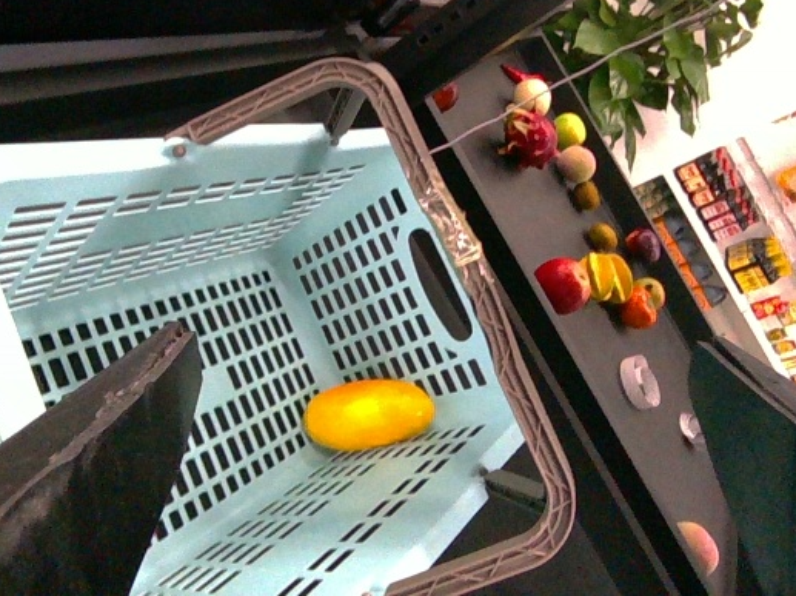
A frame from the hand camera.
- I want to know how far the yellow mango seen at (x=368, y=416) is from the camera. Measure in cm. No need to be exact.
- about 56 cm
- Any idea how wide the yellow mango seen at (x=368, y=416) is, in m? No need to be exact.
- about 0.06 m
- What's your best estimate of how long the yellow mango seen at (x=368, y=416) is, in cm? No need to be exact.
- about 12 cm
